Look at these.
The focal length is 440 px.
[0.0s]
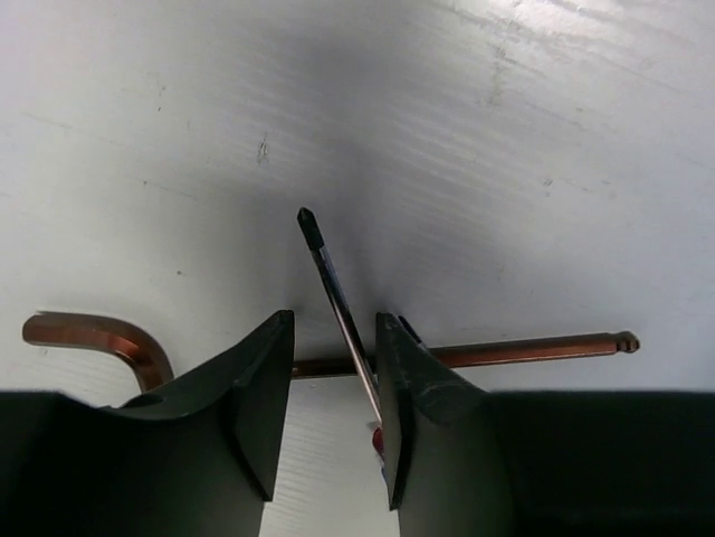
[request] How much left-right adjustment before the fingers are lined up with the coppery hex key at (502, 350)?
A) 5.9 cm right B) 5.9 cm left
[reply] A
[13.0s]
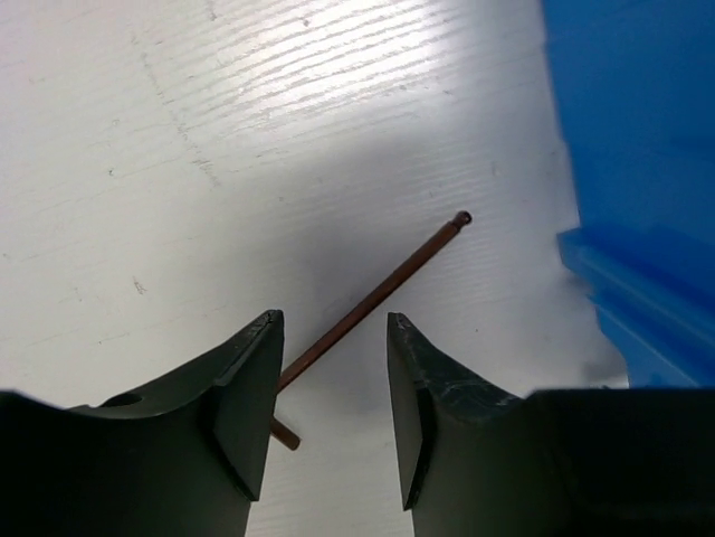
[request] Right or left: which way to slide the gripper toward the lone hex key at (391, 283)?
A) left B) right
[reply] B
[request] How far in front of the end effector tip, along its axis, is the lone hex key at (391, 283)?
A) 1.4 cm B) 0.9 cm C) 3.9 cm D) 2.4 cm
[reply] C
